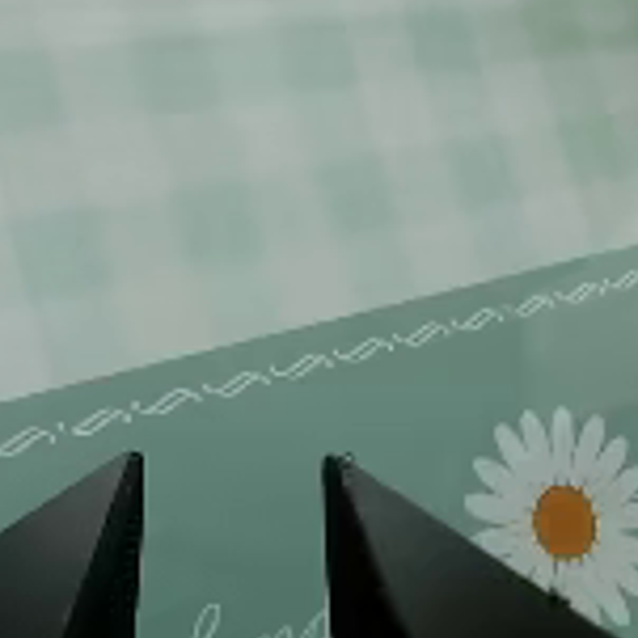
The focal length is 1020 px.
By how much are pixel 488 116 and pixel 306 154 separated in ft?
0.376

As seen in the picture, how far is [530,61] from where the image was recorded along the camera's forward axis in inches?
22.79

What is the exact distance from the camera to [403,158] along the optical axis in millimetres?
529

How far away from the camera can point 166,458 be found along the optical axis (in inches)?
17.50

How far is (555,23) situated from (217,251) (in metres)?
0.257

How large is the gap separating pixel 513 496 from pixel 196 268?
7.79 inches

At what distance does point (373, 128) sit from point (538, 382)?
157mm

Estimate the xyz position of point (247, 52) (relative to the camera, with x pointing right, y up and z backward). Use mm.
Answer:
(-36, 132, -502)

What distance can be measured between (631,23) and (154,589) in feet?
1.412

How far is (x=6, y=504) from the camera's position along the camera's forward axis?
41.1 centimetres

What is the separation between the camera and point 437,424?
50.8 centimetres

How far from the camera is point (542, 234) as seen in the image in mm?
559

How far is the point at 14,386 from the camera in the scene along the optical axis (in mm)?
422

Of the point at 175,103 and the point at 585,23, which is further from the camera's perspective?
the point at 585,23

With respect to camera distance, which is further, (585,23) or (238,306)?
(585,23)

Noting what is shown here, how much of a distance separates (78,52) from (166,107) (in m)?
0.048

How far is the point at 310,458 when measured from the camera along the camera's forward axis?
1.557ft

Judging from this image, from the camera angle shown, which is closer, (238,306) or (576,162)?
(238,306)

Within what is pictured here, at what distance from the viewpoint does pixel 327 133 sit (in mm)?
513

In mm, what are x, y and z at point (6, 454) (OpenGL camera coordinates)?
(-130, -56, -415)

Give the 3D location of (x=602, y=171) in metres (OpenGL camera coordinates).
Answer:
(0.159, 0.083, -0.586)
